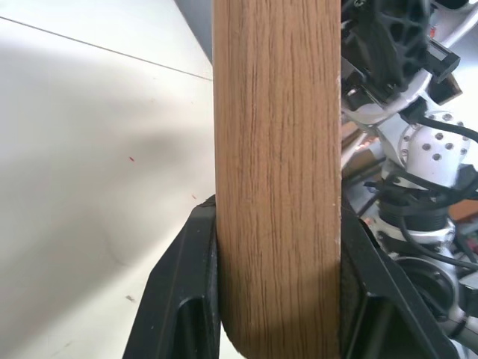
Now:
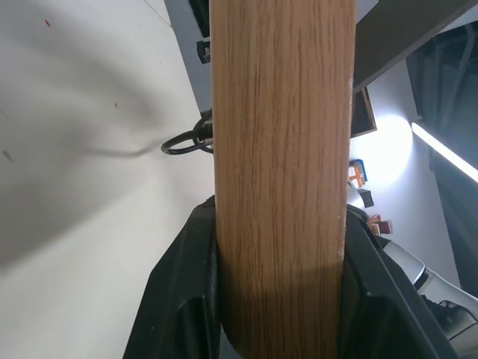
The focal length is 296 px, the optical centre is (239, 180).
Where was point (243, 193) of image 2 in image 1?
moved
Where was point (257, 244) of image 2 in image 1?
moved
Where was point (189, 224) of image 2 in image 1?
on the gripper
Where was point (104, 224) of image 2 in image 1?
hidden
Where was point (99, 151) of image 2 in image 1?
hidden
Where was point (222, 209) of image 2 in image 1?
on the gripper
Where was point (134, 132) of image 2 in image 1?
hidden
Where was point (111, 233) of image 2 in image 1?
hidden
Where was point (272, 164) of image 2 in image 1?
moved
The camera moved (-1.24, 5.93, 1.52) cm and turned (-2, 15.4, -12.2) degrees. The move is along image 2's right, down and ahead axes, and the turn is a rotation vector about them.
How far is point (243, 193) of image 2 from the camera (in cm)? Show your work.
In image 1: it moved, so can't triangulate
Depth by eye ≈ 6.5 cm
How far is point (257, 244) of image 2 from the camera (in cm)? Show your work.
In image 1: it moved, so can't triangulate
Depth by eye ≈ 6.5 cm
